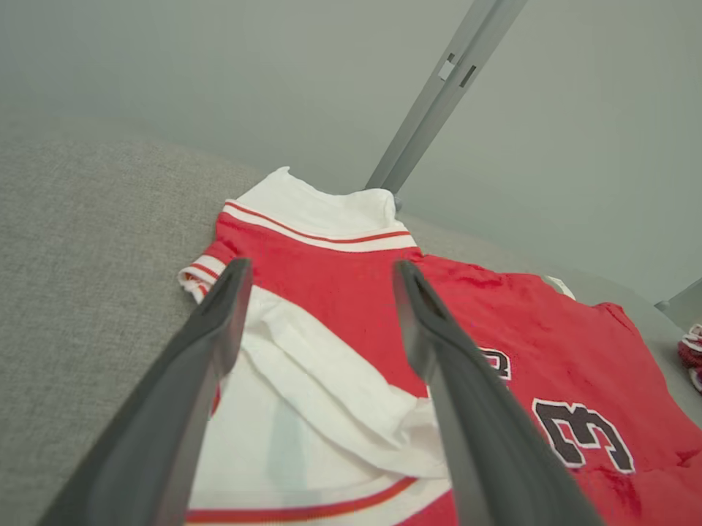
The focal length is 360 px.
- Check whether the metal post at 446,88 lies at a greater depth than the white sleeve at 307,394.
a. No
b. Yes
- b
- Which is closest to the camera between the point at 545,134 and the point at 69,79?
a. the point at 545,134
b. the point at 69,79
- b
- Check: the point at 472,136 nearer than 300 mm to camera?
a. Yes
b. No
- b
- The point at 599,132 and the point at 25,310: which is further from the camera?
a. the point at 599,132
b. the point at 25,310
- a
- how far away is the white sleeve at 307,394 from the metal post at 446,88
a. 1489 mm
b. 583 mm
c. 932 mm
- b
